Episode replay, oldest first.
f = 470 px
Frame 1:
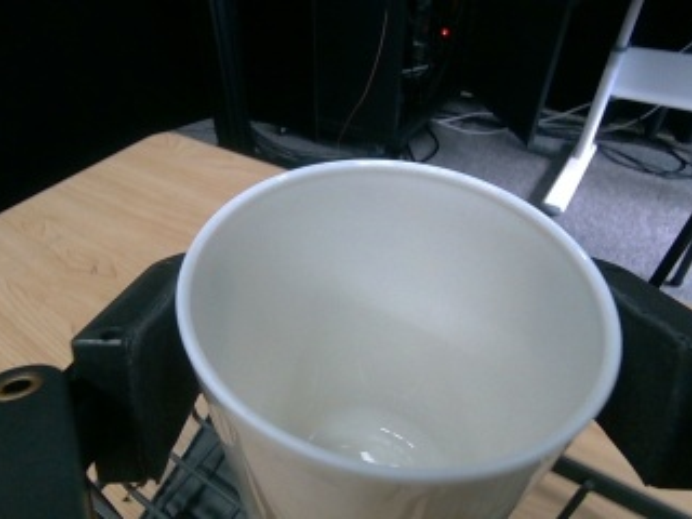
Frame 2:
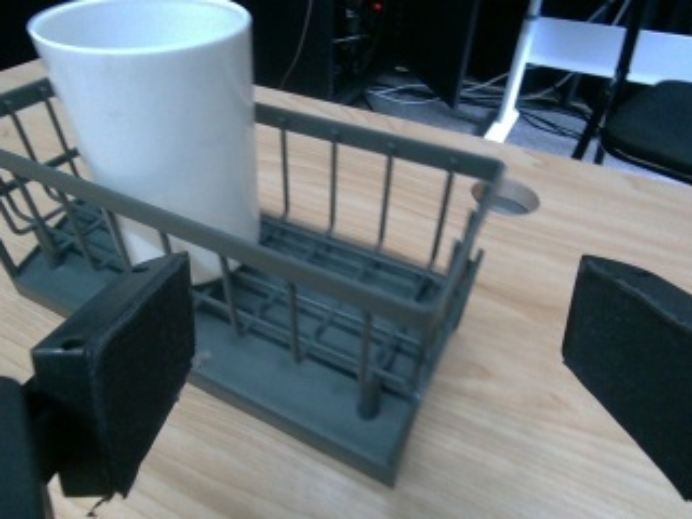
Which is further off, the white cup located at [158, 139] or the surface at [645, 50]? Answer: For the white cup located at [158, 139] versus the surface at [645, 50], the deeper object is the surface at [645, 50].
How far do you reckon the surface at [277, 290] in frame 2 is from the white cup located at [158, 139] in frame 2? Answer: Measured in 3D, the distance from the surface at [277, 290] in frame 2 to the white cup located at [158, 139] in frame 2 is 10.0 cm.
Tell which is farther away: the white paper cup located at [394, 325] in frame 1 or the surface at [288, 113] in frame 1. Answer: Of the white paper cup located at [394, 325] in frame 1 and the surface at [288, 113] in frame 1, the camera is farther from the surface at [288, 113] in frame 1.
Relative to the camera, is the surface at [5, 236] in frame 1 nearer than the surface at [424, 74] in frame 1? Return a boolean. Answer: True
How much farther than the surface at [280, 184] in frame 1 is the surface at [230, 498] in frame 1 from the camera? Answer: Behind the surface at [280, 184] in frame 1, at a greater camera distance, sits the surface at [230, 498] in frame 1, by 11.8 cm.
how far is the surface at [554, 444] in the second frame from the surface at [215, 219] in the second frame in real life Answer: As the crow flies, the surface at [215, 219] in the second frame to the surface at [554, 444] in the second frame is 17.3 cm.
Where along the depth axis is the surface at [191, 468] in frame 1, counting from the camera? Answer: The range from the camera to the surface at [191, 468] in frame 1 is 21.6 cm.
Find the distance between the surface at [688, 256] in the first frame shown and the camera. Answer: The distance between the lens and the surface at [688, 256] in the first frame shown is 107.6 cm.
